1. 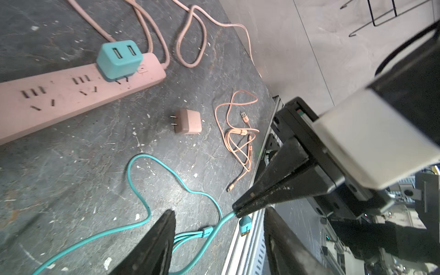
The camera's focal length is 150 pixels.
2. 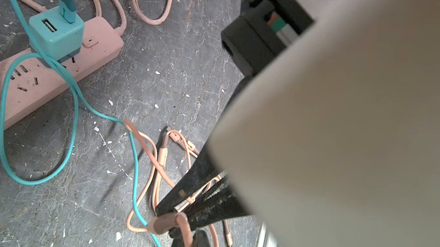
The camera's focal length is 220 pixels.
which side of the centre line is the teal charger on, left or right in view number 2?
left

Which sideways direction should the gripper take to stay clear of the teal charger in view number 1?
right

